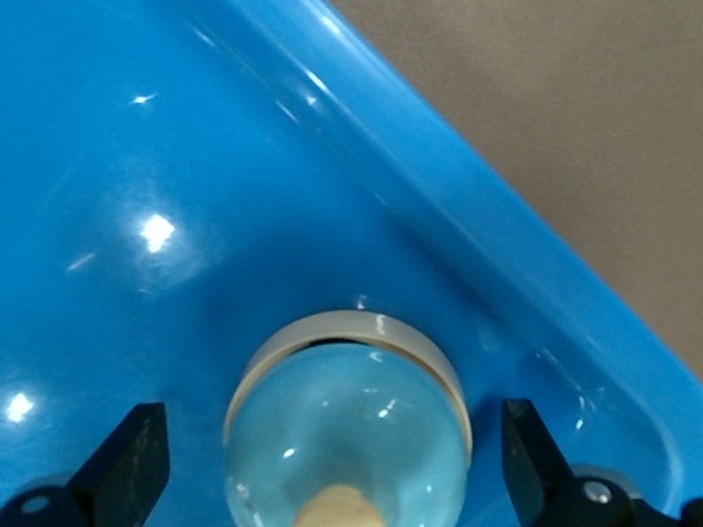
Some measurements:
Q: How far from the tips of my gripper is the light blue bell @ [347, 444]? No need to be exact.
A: Around 4 centimetres
